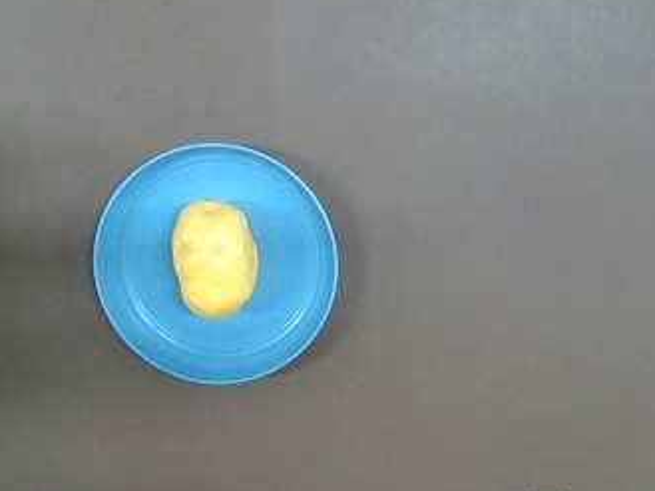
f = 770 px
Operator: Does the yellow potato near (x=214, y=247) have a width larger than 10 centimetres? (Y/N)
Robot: N.
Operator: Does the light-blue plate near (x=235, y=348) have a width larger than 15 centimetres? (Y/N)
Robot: Y.
